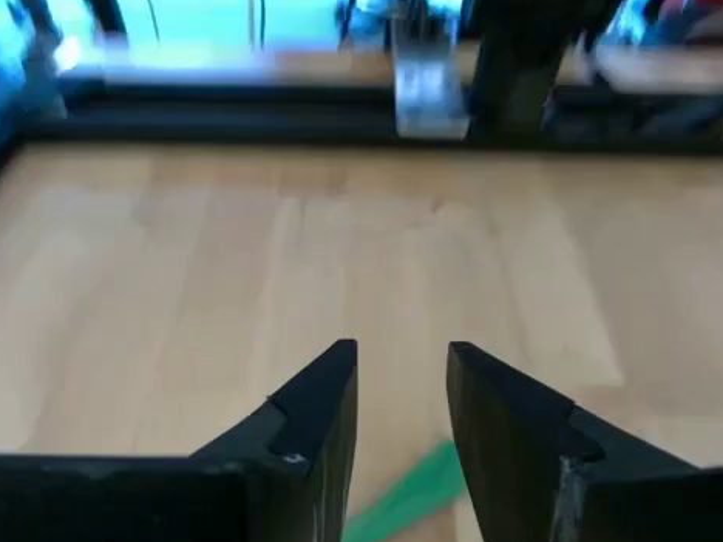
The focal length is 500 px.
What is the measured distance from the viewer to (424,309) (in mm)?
272

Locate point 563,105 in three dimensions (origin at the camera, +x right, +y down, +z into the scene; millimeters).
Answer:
(153, -126, 387)

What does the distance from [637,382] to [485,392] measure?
0.670ft

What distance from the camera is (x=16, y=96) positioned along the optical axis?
1.180 feet

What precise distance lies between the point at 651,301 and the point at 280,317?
8.05 inches

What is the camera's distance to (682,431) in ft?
0.757

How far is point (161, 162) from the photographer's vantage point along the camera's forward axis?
1.147ft

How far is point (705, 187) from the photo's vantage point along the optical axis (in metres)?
0.353

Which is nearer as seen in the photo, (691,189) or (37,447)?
(37,447)

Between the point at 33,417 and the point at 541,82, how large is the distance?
35.0cm

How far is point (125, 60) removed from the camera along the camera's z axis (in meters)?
0.432

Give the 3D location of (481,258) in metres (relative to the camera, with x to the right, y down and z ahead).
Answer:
(0.070, -0.007, 0.299)

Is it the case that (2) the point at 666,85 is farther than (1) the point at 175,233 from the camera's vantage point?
Yes

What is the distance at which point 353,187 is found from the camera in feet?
1.113

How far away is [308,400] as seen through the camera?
0.242 feet

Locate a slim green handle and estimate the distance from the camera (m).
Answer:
(402,493), 0.207 m

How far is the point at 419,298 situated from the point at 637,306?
0.394ft
